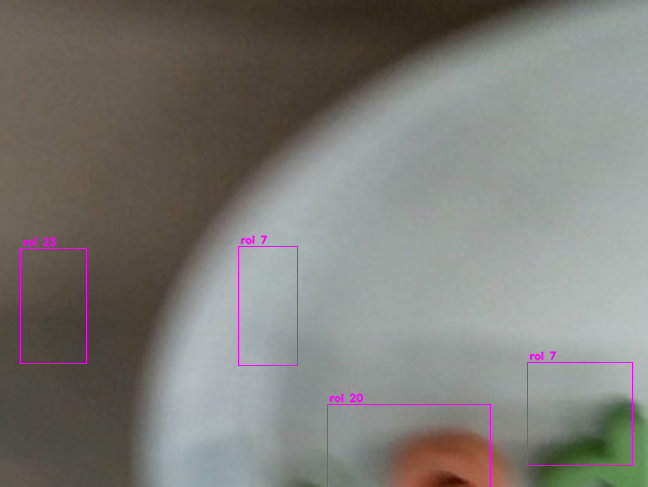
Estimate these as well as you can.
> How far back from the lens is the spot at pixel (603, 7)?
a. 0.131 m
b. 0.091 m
a.
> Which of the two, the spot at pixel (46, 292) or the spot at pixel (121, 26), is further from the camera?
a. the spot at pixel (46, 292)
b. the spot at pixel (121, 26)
a.
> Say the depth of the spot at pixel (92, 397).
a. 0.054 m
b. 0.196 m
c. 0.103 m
b.
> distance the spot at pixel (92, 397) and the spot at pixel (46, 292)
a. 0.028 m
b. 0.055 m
a.
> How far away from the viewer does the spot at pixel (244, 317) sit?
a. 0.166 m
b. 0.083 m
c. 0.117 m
a.
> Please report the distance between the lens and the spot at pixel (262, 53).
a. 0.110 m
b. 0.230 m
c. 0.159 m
c.
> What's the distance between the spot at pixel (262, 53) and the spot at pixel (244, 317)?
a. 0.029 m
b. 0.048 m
b.
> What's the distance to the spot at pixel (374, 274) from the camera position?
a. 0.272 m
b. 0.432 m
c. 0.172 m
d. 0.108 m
c.
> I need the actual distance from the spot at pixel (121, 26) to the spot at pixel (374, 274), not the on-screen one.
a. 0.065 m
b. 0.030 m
a.
